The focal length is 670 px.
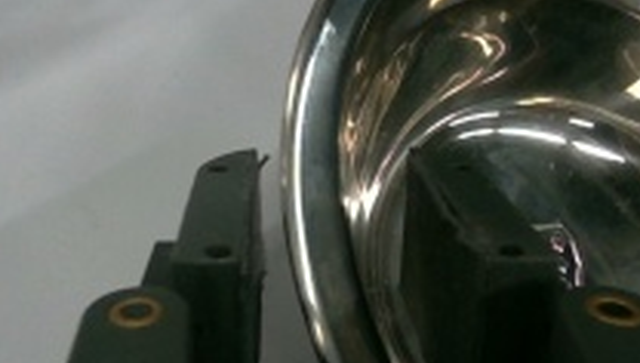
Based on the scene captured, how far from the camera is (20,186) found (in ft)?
0.384

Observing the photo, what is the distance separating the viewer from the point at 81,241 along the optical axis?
11.7cm

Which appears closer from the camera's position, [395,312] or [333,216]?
[333,216]

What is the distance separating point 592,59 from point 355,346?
9.0 centimetres

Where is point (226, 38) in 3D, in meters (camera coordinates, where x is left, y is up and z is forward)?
(0.021, 0.031, 0.144)

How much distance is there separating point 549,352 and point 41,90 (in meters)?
0.101

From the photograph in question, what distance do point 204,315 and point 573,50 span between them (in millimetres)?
97

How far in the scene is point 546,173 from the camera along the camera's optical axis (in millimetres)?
138

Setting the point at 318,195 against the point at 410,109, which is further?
the point at 410,109

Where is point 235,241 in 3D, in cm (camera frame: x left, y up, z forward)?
(1.0, -0.7, 7.6)

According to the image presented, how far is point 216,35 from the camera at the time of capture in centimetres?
14.4

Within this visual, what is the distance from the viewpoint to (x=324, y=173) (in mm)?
83

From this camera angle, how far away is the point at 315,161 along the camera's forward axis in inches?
3.30

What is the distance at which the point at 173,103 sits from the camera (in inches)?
5.27

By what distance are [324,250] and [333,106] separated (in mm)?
20

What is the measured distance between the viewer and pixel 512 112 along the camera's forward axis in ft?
0.451

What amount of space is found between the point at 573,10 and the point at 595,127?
0.082ft

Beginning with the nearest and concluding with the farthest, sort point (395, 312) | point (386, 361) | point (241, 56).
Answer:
point (386, 361) < point (395, 312) < point (241, 56)

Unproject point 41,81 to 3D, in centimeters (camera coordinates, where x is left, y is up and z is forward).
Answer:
(5.4, 1.9, 12.6)

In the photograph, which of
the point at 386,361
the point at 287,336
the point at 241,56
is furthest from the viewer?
the point at 241,56

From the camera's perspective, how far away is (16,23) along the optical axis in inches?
5.09

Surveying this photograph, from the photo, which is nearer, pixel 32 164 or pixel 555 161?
pixel 32 164
